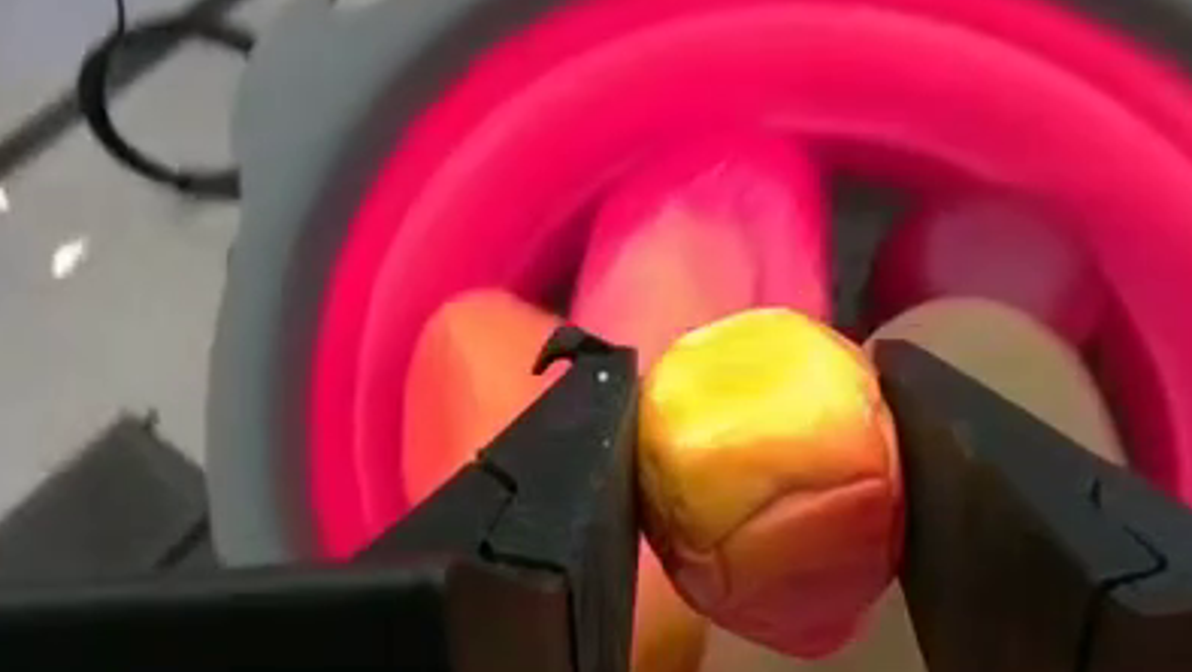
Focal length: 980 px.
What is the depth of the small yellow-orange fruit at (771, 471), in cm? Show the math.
Physical size ≈ 3.1 cm
Endpoints: (771, 310), (771, 646)
Size in pixels = 646 − 310 = 336 px
Distance = focal length × physical size / size in pixels = 980 × 3.1 / 336 = 9.0 cm
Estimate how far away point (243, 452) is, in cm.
13.6
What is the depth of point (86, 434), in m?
1.218
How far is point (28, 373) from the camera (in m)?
1.267
